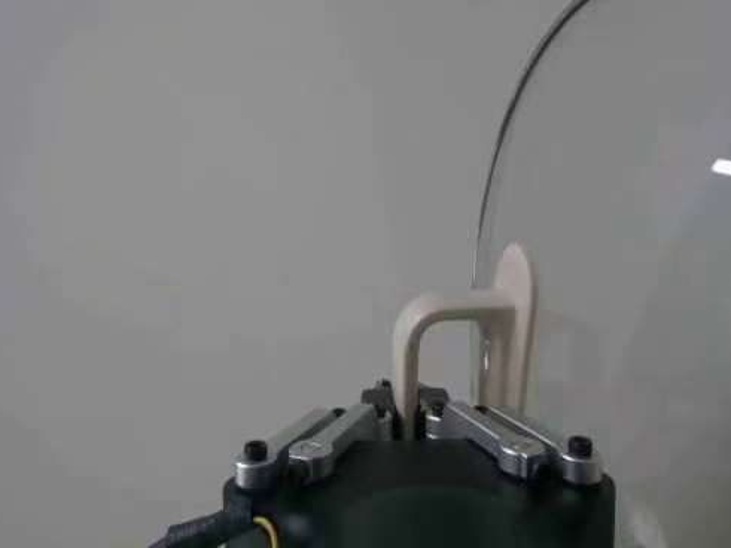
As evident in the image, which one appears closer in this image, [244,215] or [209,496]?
[244,215]

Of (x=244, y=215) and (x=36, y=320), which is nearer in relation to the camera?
(x=244, y=215)

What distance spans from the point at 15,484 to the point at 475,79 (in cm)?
104.5

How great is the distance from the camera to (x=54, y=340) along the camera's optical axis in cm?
79.9

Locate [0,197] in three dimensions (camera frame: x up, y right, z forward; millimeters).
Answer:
(117, -558, 756)

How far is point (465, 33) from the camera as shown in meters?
0.530

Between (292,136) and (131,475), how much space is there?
25.08 inches

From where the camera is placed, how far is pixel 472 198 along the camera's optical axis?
0.576m

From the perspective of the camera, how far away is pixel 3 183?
2.454 ft

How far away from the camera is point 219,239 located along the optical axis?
0.671m

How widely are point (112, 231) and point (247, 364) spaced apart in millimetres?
275

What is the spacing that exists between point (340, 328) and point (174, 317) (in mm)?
253

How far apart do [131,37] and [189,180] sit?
0.188m

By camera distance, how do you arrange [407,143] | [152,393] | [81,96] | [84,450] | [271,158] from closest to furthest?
1. [407,143]
2. [271,158]
3. [81,96]
4. [152,393]
5. [84,450]

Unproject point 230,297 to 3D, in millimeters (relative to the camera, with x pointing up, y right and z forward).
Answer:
(-32, -189, 688)

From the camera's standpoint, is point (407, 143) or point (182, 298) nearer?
point (407, 143)

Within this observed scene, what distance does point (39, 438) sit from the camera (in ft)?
2.831

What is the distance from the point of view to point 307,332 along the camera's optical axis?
0.674m

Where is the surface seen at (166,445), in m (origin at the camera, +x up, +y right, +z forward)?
(-0.278, -0.322, 0.793)

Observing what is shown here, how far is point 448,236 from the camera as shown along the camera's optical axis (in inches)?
23.37

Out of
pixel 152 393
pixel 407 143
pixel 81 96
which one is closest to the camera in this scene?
pixel 407 143

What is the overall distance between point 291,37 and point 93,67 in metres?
0.284

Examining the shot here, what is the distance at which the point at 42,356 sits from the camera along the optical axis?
81.4 centimetres
